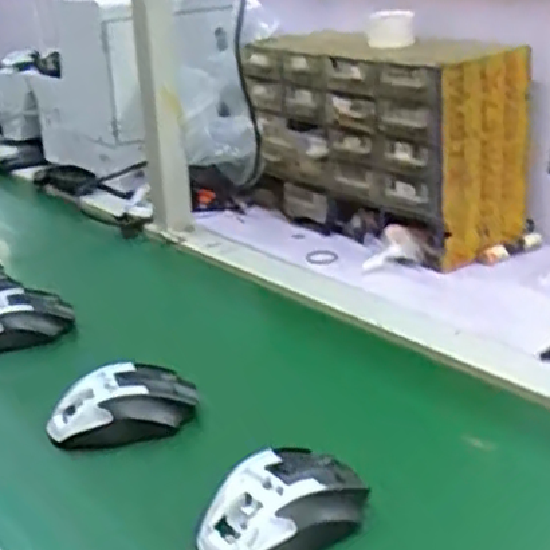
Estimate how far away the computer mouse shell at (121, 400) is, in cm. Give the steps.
Endpoints: (45, 424), (197, 393)
Actual size ≈ 12.2 cm
Size in the image = sqrt((197 - 45)^2 + (424 - 393)^2) = 155 px
Focal length ≈ 870 px
Distance from the camera = focal length * actual size / size in the image = 870 * 12.2 / 155 = 68.5 cm
